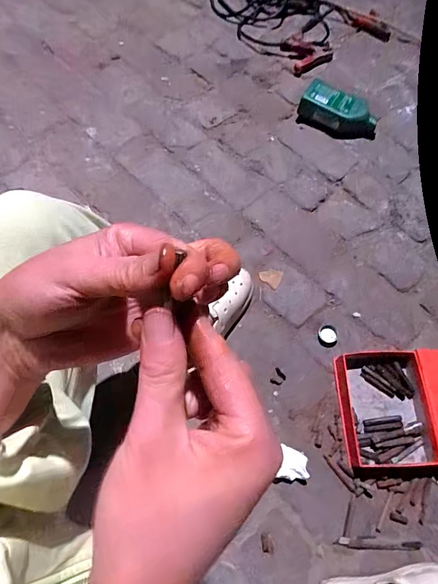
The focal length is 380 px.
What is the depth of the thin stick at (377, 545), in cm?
65.8
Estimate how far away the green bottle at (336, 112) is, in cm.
106.7
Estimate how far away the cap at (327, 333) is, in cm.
81.6
